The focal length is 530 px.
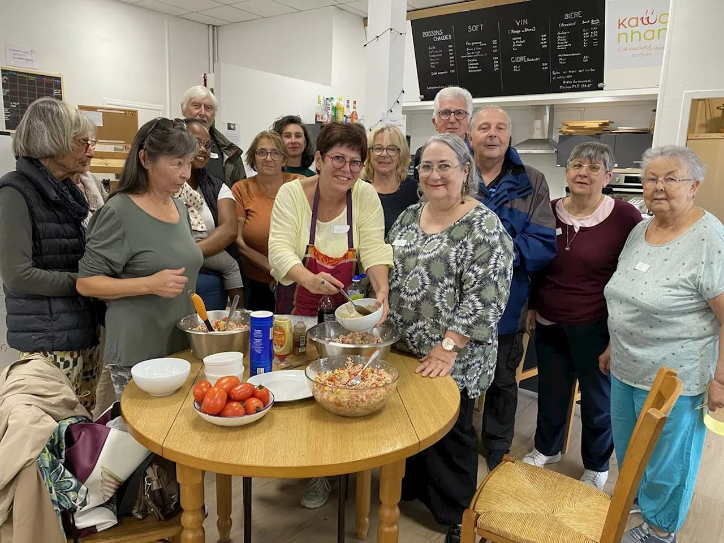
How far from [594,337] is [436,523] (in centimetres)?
108

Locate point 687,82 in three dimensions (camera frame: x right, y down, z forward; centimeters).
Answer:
(232, -134, 379)

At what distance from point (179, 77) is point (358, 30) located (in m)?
2.31

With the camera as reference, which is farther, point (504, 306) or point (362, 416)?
point (504, 306)

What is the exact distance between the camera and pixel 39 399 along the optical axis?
141cm

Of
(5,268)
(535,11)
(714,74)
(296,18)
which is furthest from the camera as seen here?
(296,18)

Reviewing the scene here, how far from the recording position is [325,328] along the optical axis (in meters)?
1.87

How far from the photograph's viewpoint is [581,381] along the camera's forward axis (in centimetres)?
252

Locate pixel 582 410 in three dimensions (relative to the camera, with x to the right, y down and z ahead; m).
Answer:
(1.07, 0.67, 2.56)

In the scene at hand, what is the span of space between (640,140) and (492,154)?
3652mm

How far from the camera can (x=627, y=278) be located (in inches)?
80.8

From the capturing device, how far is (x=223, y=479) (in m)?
2.04

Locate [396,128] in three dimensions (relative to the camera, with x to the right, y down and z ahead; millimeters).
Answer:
(176, -726, 2689)

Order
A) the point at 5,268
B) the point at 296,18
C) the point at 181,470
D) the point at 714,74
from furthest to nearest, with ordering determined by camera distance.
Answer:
the point at 296,18
the point at 714,74
the point at 5,268
the point at 181,470

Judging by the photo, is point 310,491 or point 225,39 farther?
point 225,39

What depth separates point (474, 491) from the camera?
2154 millimetres

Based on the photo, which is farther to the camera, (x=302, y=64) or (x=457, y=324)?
(x=302, y=64)

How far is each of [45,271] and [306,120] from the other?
166 inches

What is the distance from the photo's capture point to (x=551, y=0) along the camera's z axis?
4785mm

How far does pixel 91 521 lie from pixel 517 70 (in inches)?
204

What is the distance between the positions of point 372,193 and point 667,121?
2.95 m

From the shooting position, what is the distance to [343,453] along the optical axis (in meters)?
1.27

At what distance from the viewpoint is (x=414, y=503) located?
2.42 meters
